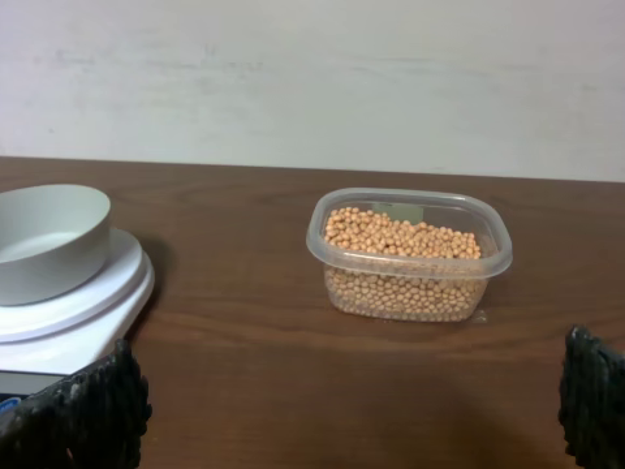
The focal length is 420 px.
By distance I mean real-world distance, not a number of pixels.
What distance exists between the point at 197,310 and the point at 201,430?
0.379 ft

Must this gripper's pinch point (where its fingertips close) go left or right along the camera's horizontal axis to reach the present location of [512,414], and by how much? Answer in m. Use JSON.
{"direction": "right", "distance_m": 0.129}

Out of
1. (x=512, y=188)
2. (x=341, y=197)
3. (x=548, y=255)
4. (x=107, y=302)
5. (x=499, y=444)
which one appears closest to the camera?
(x=499, y=444)

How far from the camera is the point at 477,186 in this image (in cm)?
57.5

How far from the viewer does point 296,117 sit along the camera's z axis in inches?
23.53

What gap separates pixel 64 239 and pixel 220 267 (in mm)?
137

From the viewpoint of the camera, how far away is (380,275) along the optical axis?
0.316m

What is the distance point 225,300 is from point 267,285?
0.132ft

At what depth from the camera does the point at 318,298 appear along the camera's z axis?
0.380 meters

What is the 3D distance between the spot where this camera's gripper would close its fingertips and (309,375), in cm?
22.4

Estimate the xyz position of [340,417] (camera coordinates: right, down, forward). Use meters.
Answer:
(0.019, 0.121, 0.279)

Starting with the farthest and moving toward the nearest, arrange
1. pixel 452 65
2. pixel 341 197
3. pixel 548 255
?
pixel 452 65 > pixel 548 255 > pixel 341 197

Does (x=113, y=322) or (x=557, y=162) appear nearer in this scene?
(x=113, y=322)

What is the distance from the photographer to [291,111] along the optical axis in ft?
1.949

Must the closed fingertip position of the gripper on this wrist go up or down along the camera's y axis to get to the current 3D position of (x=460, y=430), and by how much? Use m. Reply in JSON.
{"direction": "down", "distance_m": 0.093}

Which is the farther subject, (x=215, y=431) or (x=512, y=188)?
(x=512, y=188)

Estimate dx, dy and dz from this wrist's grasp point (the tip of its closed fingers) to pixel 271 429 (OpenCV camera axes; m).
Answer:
(-0.033, 0.091, 0.179)

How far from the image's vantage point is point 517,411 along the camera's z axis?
27.8cm

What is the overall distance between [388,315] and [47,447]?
30.0 centimetres

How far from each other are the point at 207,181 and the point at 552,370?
47.0cm

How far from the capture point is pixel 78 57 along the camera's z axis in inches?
23.12

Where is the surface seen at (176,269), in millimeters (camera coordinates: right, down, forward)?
(-131, 33, 421)

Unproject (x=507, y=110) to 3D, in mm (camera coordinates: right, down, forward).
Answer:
(267, -170, 558)

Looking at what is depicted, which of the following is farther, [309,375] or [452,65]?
[452,65]

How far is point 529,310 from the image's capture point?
36.2 centimetres

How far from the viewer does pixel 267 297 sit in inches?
15.05

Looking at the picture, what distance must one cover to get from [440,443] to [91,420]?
0.778 ft
